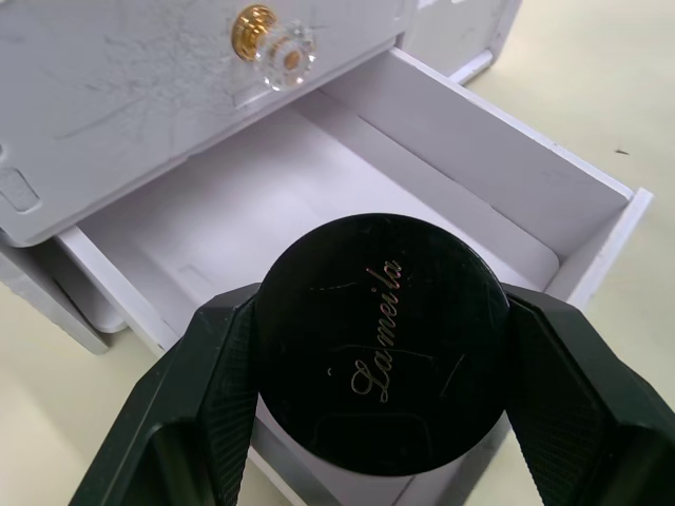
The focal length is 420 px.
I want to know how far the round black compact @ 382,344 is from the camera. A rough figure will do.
~7 centimetres.

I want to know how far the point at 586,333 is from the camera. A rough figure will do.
~7 centimetres.

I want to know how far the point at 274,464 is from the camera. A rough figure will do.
~9 centimetres.

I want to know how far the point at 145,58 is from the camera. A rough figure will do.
~9 centimetres.

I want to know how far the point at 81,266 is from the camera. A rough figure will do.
~11 centimetres.

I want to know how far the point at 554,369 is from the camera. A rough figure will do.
~6 centimetres.

